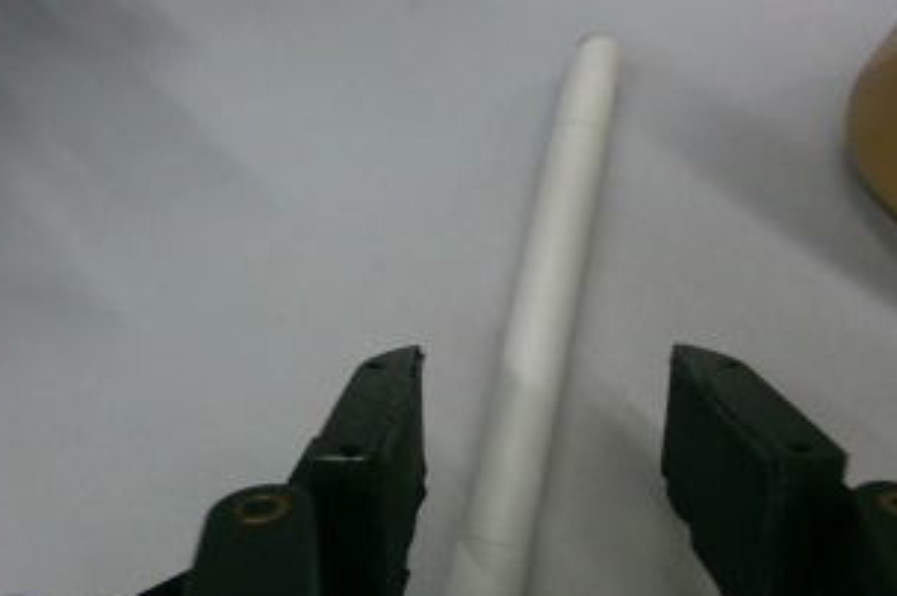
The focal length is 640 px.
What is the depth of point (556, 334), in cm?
12.8
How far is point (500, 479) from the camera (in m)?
0.118
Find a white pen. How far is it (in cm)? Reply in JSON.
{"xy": [538, 340], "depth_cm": 12.7}
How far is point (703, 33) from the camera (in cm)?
16.3
